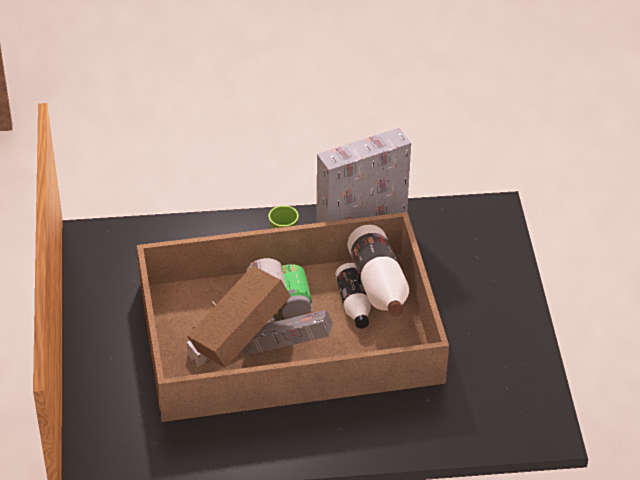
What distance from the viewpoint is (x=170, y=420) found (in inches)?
143.44

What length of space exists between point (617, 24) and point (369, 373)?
2.761 m

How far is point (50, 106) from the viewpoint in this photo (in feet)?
18.783

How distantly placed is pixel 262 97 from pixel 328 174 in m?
2.010

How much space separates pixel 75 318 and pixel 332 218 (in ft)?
1.974

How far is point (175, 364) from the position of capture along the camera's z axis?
3748 millimetres

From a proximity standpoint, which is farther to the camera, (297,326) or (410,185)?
(410,185)

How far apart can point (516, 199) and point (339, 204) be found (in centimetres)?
48.3

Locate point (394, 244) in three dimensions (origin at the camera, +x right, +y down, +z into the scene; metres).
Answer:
(0.167, 0.010, 3.962)

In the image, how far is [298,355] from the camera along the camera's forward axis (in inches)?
148.39

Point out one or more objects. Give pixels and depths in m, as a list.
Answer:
- bottle [353, 294]: 3.819 m

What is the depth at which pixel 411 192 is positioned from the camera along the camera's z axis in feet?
17.893

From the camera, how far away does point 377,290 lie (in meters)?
3.678

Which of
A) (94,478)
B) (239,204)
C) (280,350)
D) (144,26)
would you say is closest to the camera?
(94,478)

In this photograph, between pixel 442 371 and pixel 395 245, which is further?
pixel 395 245

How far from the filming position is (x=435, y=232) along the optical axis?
4.040 metres

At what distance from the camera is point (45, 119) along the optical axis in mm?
3786

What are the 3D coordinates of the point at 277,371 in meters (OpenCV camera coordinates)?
(-0.086, 0.267, 3.596)
